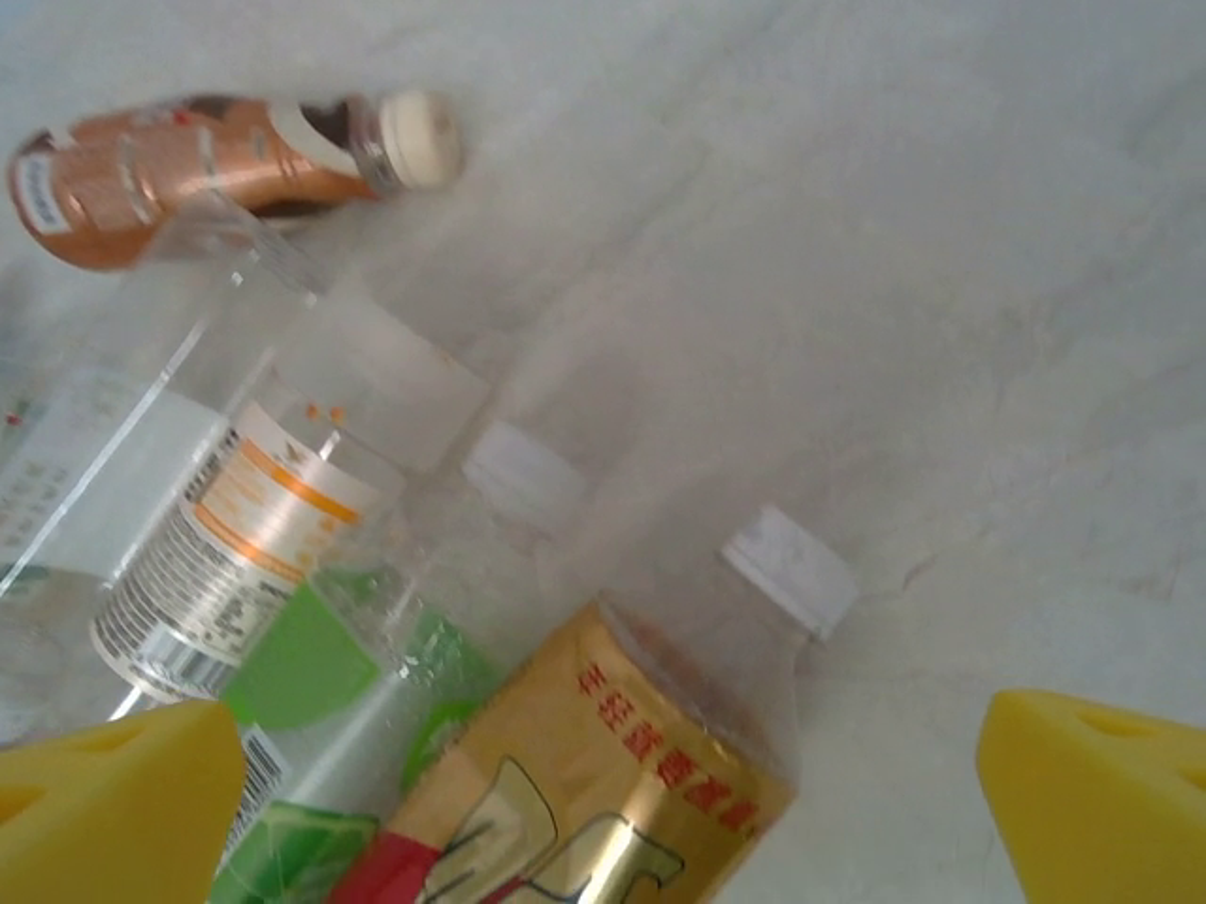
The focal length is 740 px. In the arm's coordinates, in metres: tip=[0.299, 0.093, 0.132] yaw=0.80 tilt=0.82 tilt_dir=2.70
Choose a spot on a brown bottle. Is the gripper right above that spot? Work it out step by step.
Brown bottle: pixel (95, 189)
Going straight down, the gripper lands at: (703, 717)
Offset right in the picture ≈ -0.212 m
Offset up in the picture ≈ 0.180 m
Picture right, in the arm's axes = (cos(yaw), sin(yaw)) = (cos(0.80), sin(0.80)) = (0.697, 0.717)
Picture up, in the arm's axes = (-sin(yaw), cos(yaw)) = (-0.717, 0.697)
Move = offset right · picture right + offset up · picture up = -0.212 · (0.697, 0.717) + 0.180 · (-0.717, 0.697) = (-0.277, -0.027) m
Goal = tip + move = (0.299, 0.093) + (-0.277, -0.027) = (0.022, 0.066) m
Length of the move = √((-0.277)² + (-0.027)²) = 0.278 m
Lined up (within 0.02 m)? 0.278 ≥ 0.02, so no
